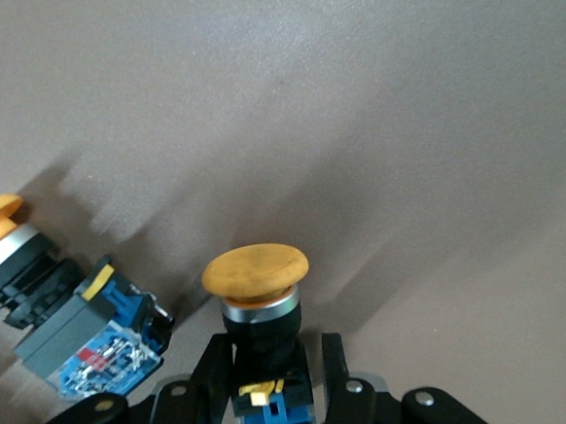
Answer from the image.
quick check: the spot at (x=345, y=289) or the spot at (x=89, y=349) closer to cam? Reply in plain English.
The spot at (x=89, y=349) is in front.
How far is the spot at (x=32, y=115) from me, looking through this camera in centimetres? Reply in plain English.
It's roughly 14.8 centimeters from the lens.
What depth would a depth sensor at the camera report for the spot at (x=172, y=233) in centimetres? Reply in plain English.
Close to 16.1 centimeters.
